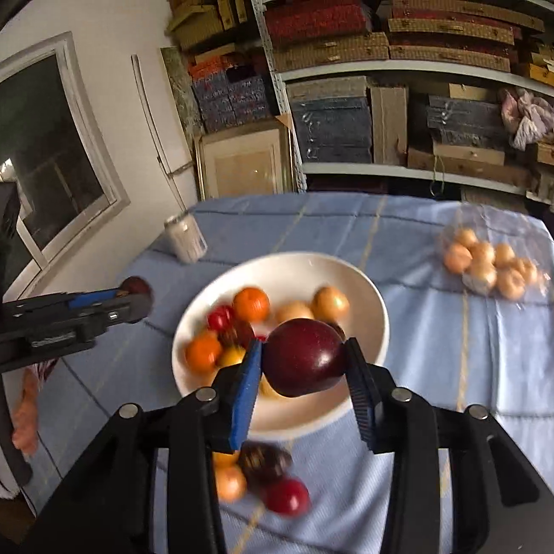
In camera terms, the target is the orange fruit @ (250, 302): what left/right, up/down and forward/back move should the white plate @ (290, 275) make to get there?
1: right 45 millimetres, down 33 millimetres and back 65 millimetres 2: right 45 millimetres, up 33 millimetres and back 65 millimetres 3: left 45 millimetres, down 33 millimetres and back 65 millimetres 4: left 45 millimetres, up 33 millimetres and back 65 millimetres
3
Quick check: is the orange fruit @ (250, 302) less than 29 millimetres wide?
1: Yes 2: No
2
